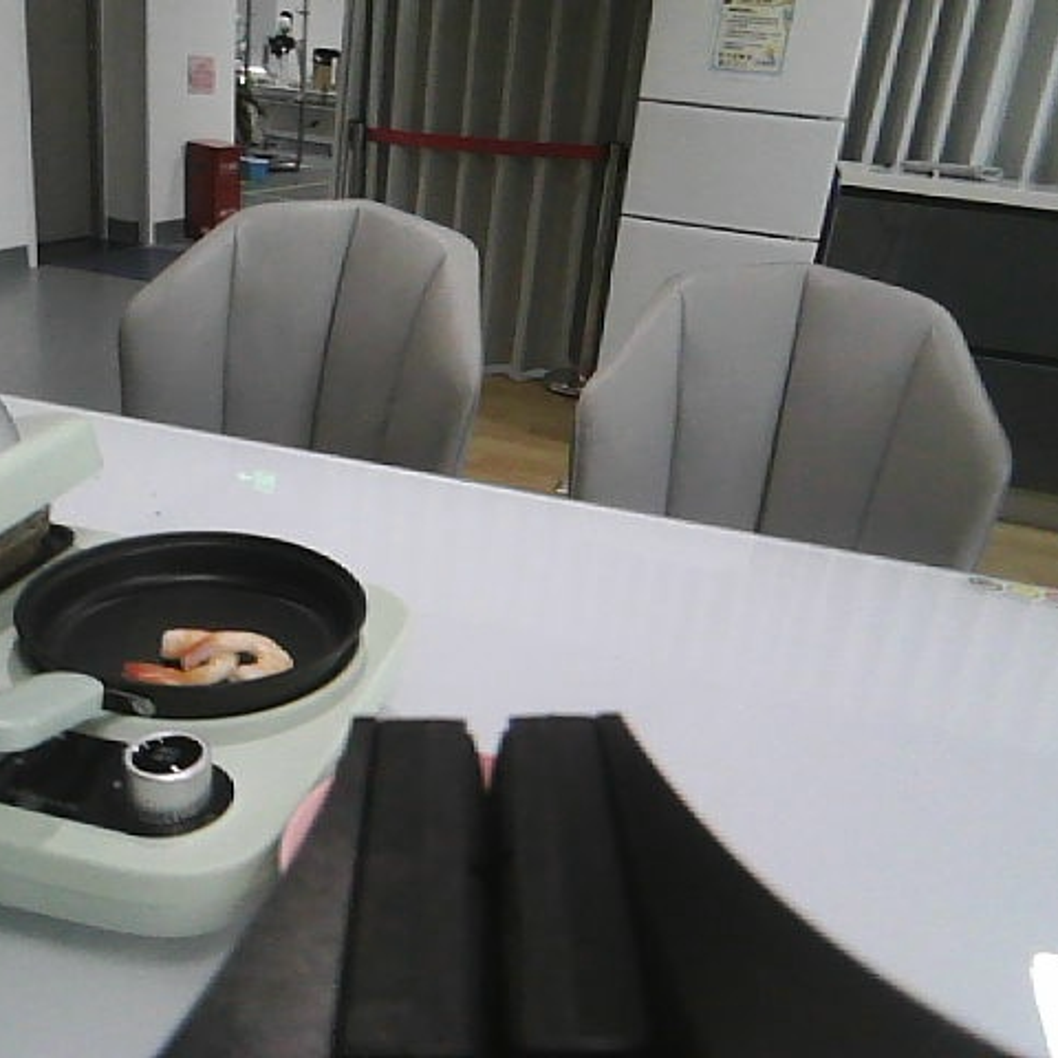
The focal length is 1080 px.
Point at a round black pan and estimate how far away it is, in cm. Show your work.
Position in the image: (93, 616)
Opposite edges: (16, 624), (360, 624)
Span in pixels = 360 - 16 = 344 px
Actual span ≈ 15.8 cm
Distance from the camera = focal length * actual span / span in pixels = 1080 * 15.8 / 344 = 49.6 cm
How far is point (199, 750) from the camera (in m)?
0.416
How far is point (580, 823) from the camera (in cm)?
9.3
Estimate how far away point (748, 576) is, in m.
0.824
